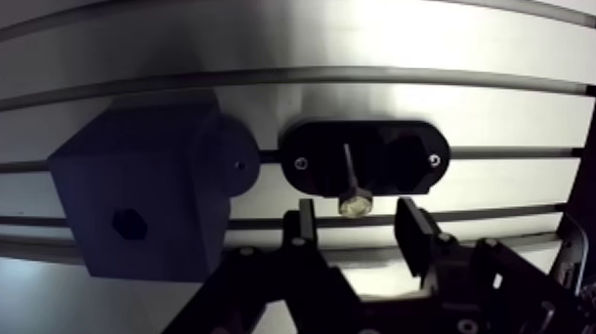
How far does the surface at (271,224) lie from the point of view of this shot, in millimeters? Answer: 254 millimeters
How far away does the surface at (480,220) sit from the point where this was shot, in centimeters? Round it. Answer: 25 centimeters
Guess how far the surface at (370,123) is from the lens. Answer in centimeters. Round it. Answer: 22 centimeters
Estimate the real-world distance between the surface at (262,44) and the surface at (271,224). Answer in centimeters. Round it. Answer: 12 centimeters
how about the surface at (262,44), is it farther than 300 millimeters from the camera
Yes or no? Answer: No
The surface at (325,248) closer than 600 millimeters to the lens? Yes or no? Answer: Yes
